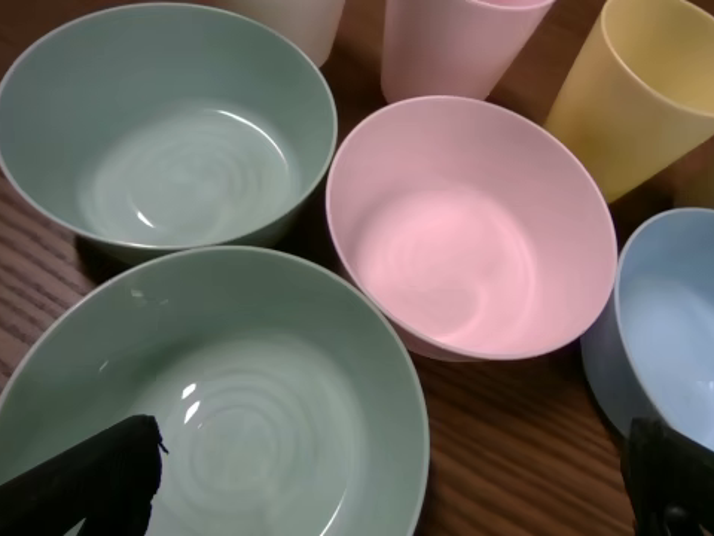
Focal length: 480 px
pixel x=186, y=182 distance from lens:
23 cm
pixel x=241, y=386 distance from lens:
19 cm
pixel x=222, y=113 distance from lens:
25 cm
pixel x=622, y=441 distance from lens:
20 cm
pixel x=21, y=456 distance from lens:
14 cm
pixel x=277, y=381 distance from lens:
19 cm
